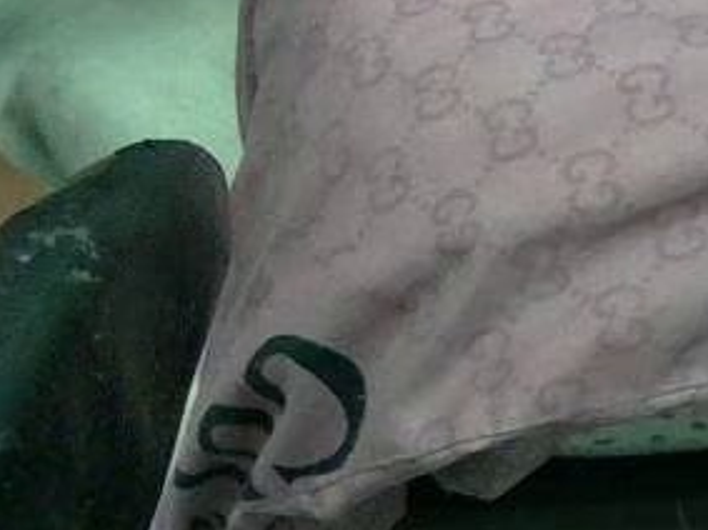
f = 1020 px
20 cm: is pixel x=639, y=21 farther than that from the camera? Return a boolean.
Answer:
true
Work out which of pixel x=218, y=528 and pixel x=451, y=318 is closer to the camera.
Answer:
pixel x=451, y=318
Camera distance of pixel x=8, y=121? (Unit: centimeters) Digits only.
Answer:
86.4
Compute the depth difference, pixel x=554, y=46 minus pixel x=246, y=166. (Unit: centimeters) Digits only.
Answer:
-5.5
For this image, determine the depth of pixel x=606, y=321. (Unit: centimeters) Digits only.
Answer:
23.3
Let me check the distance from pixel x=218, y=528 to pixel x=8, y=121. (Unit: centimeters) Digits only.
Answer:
60.5
